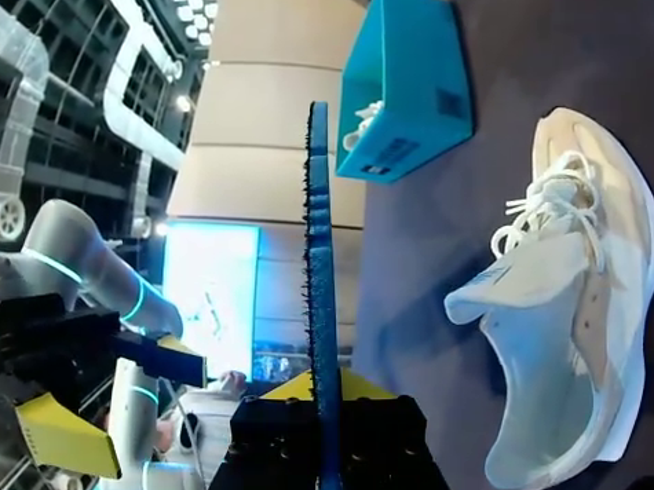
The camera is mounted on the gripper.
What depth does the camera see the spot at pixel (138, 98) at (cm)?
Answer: 469.4 cm.
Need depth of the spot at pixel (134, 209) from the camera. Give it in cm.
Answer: 539.7 cm.
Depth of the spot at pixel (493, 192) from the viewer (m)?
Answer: 0.320 m.
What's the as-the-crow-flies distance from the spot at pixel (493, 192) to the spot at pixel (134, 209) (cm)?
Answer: 681.6 cm.
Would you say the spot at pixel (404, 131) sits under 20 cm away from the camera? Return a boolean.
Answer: False
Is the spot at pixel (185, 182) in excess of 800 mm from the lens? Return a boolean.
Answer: True
